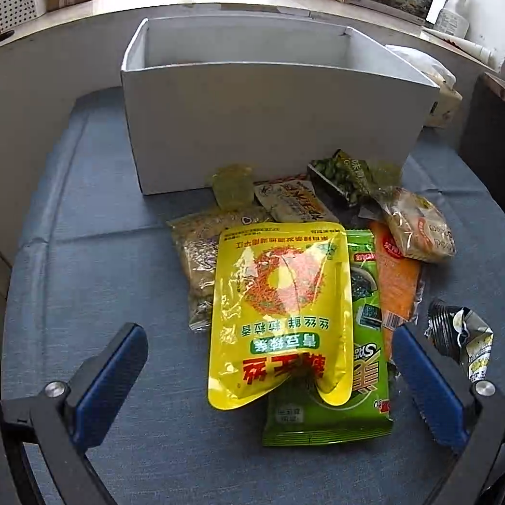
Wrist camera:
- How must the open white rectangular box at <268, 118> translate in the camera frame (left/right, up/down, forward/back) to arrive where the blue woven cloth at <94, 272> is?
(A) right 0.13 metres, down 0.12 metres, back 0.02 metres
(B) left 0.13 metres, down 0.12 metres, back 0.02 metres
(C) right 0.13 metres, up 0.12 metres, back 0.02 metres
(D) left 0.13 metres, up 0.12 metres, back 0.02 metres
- (B) left 0.13 metres, down 0.12 metres, back 0.02 metres
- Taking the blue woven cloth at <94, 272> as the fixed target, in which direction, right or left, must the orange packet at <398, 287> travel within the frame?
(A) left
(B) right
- (A) left
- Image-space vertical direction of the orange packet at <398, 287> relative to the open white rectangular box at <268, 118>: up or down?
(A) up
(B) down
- (B) down
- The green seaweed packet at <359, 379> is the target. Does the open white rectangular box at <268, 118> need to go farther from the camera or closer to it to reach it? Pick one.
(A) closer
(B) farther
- (A) closer
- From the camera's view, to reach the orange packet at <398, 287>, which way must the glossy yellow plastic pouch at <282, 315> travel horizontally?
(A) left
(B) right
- (B) right
